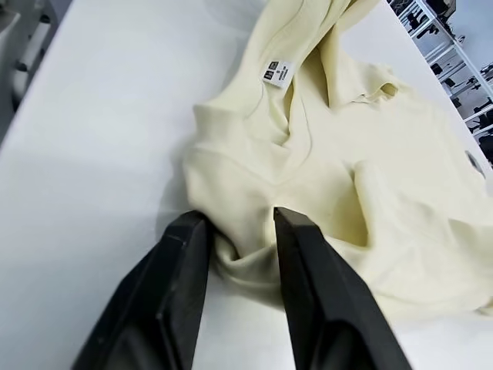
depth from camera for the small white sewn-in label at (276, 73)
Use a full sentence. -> In this image, the depth of the small white sewn-in label at (276, 73) is roughly 15.4 centimetres.
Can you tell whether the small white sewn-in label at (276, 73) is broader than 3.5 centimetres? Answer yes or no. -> no
